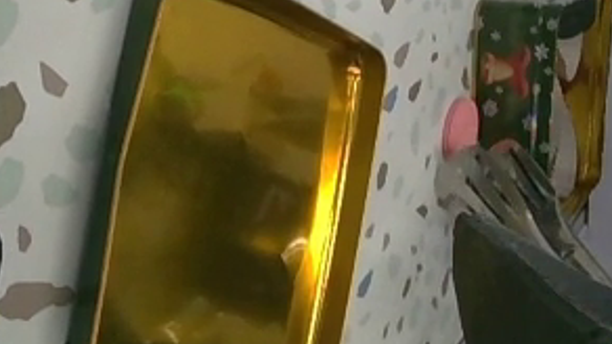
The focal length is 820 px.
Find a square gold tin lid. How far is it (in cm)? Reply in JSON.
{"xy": [225, 242], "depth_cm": 33.4}
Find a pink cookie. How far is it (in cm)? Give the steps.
Position in the image: (462, 126)
Edges: (457, 153), (465, 95)
Apparent size = √((465 − 457)² + (153 − 95)²) = 59 px
Actual size ≈ 3.9 cm
Depth = focal length × actual size ÷ apparent size = 820 × 3.9 ÷ 59 = 54.2 cm
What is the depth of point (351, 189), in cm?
40.3
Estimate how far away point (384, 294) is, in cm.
47.5
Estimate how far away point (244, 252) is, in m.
0.345
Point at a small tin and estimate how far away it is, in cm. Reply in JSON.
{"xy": [552, 82], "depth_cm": 52.1}
